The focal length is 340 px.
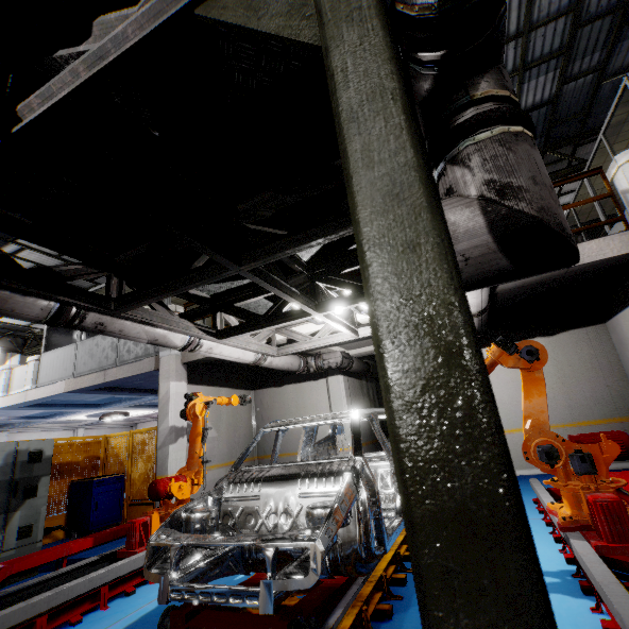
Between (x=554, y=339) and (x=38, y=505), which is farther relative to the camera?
(x=554, y=339)

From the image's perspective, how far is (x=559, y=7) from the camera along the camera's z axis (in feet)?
22.6

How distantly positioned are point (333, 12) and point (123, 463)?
1053 cm

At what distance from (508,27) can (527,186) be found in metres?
8.50

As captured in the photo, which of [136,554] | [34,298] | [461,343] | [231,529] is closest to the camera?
[461,343]

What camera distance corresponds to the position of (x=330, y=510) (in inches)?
100

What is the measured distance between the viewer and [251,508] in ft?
11.3

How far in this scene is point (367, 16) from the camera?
2.98ft

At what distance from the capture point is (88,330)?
4.47 meters

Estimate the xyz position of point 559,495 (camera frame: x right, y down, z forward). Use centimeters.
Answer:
(414, 306, 559)

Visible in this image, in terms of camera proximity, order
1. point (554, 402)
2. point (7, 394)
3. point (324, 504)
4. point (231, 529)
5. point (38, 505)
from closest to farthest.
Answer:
point (324, 504)
point (231, 529)
point (38, 505)
point (554, 402)
point (7, 394)

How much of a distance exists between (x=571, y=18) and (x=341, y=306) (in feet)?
26.6

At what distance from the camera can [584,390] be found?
812cm

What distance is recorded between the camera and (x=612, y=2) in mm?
6873

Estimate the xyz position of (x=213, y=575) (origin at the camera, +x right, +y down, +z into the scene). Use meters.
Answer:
(-0.87, 2.26, 2.94)

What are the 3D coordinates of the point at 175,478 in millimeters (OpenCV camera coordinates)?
(-2202, 2625, 5455)

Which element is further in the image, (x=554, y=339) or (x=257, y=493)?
(x=554, y=339)

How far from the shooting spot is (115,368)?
10.3 meters

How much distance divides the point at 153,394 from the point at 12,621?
1097 cm

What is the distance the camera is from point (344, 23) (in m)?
0.94

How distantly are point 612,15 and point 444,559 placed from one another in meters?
11.2

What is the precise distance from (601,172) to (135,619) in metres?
9.42

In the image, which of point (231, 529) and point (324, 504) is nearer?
point (324, 504)
